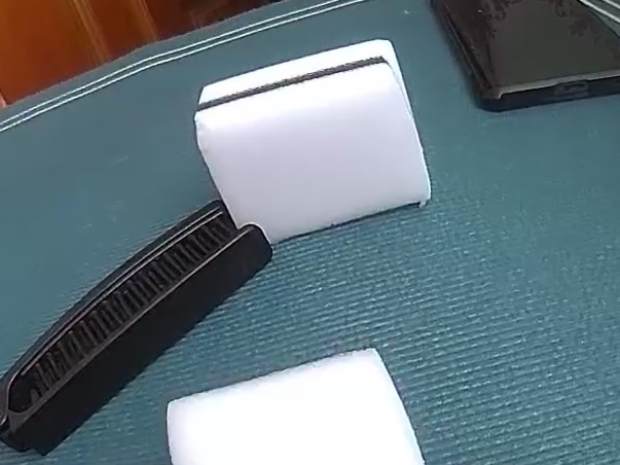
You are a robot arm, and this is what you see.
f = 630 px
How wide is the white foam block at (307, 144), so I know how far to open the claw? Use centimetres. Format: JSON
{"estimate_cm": 5.9}
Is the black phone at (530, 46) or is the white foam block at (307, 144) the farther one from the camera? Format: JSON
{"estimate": "black phone"}
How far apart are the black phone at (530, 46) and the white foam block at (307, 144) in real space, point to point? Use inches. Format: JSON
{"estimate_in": 5.8}
